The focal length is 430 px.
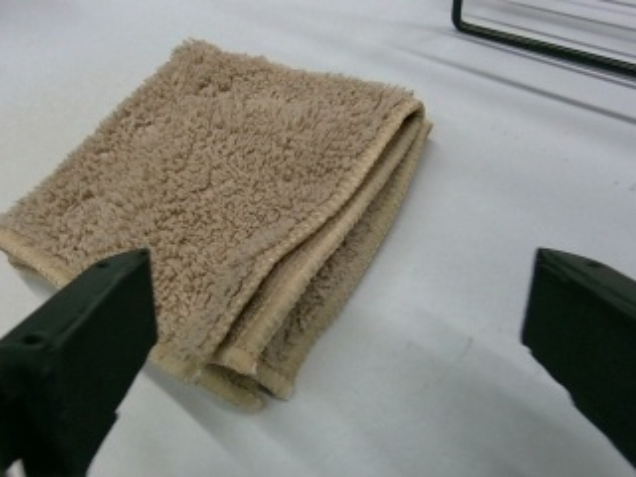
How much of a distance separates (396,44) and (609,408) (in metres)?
0.19

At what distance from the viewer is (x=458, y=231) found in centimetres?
15.0

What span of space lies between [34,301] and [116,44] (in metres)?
0.17

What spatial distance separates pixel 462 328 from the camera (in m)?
0.13

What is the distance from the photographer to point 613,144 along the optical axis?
0.16 m

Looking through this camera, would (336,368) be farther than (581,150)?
No

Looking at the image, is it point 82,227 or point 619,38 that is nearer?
point 82,227

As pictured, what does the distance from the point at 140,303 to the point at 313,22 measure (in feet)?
0.67

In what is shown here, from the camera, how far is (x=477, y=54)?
20.1cm

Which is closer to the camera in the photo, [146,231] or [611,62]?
[146,231]

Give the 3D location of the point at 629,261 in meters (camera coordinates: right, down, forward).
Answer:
(0.095, 0.007, 0.136)

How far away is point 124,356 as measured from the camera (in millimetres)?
75

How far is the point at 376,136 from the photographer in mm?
149

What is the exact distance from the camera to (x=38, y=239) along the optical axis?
15.4 centimetres

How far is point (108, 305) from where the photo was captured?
0.07 meters

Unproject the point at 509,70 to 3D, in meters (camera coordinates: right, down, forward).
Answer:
(0.084, -0.074, 0.192)

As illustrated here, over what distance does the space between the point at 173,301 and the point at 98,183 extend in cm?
6.7

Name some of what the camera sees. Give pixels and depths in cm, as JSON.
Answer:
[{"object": "towel", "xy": [227, 199], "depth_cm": 15.1}]
